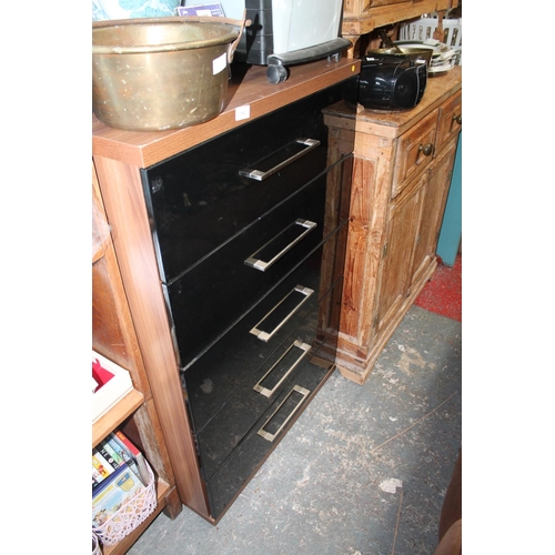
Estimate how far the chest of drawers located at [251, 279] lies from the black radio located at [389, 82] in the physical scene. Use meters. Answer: 0.729 m.
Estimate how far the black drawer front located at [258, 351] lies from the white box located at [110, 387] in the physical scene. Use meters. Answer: 0.422 m.
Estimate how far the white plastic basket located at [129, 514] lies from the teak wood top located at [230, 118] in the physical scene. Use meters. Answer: 1.109 m.
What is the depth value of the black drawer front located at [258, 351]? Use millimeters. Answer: 1841 mm.
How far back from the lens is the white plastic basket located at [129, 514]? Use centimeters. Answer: 178.8 cm.
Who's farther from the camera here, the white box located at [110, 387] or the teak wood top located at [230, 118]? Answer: The white box.
